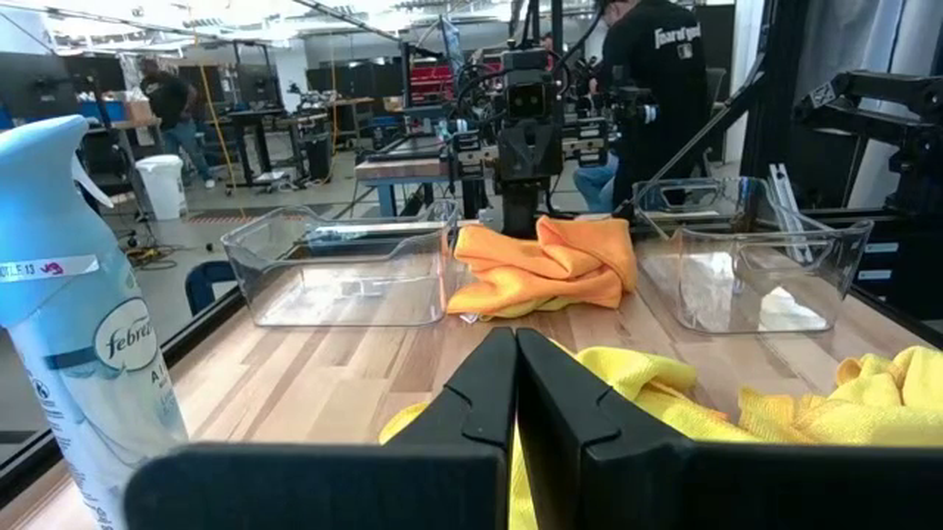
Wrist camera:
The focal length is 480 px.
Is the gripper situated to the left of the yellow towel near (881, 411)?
yep
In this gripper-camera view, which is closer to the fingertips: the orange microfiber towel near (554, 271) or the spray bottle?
the spray bottle
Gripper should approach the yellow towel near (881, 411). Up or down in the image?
down
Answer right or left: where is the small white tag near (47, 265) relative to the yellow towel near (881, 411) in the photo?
left
